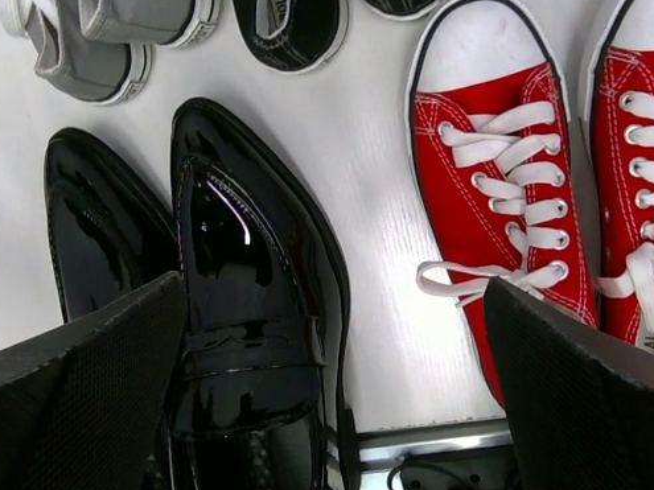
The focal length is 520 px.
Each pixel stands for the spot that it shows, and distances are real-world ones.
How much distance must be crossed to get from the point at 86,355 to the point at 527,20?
0.820ft

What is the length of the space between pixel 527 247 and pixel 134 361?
205mm

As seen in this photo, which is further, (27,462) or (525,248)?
(525,248)

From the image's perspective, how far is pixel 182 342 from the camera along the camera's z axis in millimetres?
304

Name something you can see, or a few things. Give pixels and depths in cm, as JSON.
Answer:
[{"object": "red sneaker", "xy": [485, 181], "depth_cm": 26.6}, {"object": "loafer", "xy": [247, 300], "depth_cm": 29.7}]

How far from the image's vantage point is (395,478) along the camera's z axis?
36.5 cm

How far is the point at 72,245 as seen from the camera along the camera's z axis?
13.08 inches

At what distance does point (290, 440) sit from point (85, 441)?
0.265 metres

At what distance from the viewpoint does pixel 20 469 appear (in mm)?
74

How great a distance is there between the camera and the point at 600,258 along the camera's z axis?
0.911 ft

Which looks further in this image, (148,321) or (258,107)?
(258,107)

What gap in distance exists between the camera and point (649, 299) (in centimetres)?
24.3

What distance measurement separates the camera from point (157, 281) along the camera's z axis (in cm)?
13.5

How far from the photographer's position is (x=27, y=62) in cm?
36.6

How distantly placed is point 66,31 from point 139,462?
10.06 inches

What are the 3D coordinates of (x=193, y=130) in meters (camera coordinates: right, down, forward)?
(-0.078, -0.067, 0.301)

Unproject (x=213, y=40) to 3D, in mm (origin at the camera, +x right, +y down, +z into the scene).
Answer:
(-73, -132, 330)

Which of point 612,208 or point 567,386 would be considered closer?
point 567,386
